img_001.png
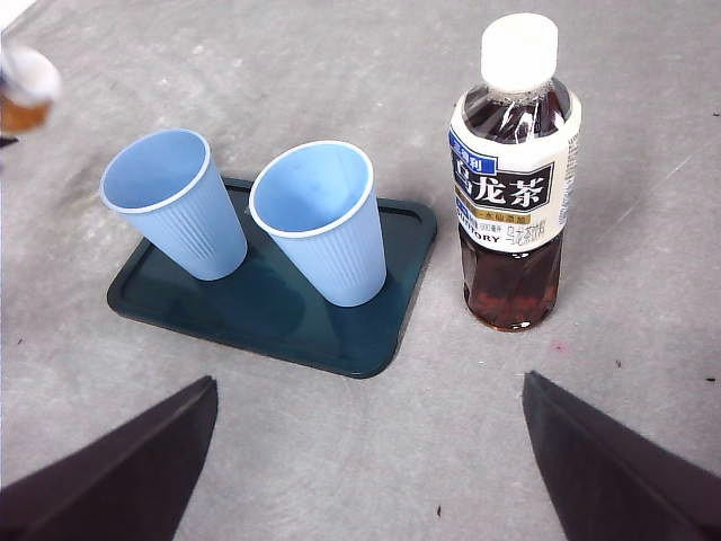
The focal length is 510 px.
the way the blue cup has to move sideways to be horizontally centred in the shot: right.
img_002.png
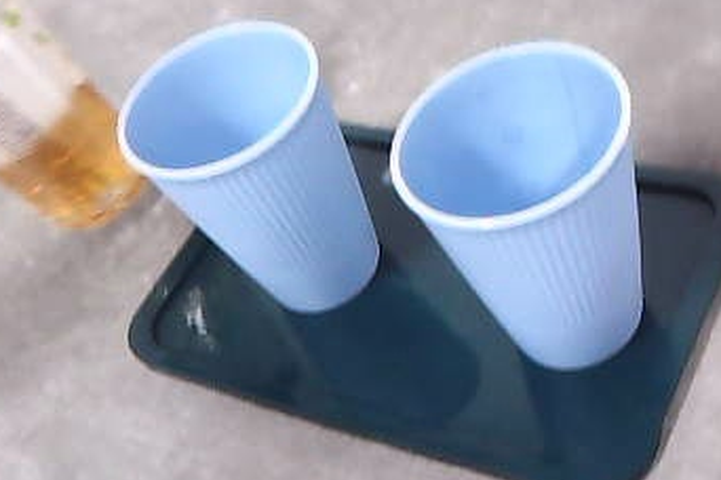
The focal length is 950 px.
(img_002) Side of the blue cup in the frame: left.
